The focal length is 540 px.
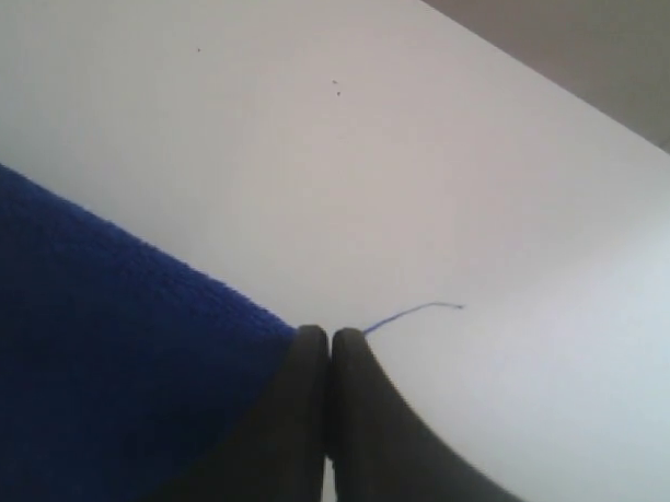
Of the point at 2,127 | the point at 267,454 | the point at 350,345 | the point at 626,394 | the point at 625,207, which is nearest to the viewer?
the point at 267,454

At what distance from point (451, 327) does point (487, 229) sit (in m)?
0.053

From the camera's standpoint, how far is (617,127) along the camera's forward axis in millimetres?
303

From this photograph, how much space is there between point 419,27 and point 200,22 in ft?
0.381

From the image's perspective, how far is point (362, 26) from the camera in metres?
0.269

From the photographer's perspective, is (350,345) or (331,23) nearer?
(350,345)

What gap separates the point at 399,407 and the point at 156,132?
0.158 meters

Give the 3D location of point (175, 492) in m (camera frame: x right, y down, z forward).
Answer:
(-0.018, 0.027, 0.062)

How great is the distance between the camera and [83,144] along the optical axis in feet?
0.630

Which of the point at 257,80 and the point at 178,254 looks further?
the point at 257,80

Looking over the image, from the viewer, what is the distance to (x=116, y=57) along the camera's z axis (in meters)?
0.212

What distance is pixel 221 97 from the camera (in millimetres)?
221

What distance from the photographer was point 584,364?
0.736 ft

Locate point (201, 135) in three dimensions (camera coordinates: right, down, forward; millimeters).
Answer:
(-52, -46, 210)

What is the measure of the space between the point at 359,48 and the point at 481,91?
0.068 meters

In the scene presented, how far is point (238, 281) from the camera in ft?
0.622

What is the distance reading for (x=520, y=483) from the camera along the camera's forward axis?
193 mm

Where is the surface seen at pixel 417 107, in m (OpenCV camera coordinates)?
(0.040, -0.069, 0.257)

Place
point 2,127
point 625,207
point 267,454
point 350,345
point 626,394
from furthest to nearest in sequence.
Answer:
point 625,207 → point 626,394 → point 2,127 → point 350,345 → point 267,454

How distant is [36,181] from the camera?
0.593 ft

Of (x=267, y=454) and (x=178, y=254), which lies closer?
(x=267, y=454)

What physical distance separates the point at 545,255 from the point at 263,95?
14.3 cm

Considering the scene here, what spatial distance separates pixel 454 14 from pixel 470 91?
0.172 ft
